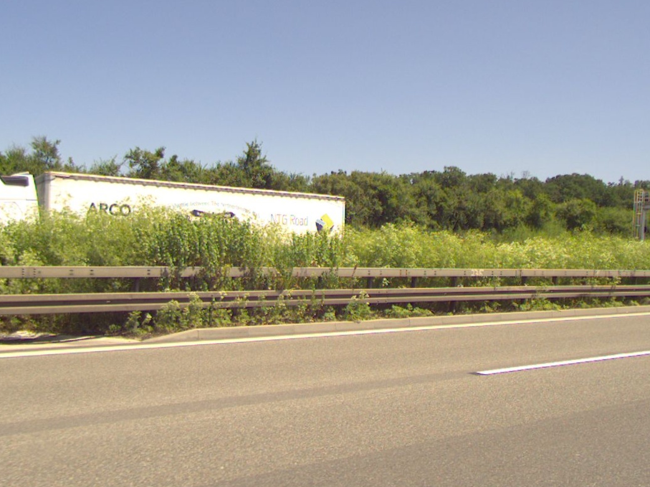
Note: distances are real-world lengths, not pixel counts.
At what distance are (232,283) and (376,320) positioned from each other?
10.6 ft

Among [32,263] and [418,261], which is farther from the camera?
[418,261]

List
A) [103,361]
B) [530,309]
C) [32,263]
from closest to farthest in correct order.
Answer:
[103,361], [32,263], [530,309]

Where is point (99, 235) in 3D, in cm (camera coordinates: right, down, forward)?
(-378, -13, 996)

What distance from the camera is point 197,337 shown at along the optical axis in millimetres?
10007

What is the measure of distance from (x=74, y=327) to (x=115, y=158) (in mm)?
28727

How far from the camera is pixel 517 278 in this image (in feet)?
55.6

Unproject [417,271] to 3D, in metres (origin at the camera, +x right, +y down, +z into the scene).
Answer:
(2.15, 0.65, 14.87)

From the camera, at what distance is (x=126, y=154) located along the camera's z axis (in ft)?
120

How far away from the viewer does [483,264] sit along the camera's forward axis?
15772 mm

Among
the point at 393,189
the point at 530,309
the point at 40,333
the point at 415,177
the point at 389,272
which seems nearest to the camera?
the point at 40,333

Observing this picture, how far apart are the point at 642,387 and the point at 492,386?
1712mm

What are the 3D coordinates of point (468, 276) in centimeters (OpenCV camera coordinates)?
(352, 80, 1570)

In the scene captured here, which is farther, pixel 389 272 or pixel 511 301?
pixel 511 301

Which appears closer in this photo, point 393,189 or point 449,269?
point 449,269

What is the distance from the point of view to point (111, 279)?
1060 centimetres

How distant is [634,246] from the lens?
20.1 meters

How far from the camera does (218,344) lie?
9.42 meters

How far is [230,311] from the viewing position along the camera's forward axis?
11940mm

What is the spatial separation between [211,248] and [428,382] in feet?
17.4

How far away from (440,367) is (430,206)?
147 ft

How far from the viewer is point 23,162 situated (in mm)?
32769

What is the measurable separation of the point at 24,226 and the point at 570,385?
877 centimetres
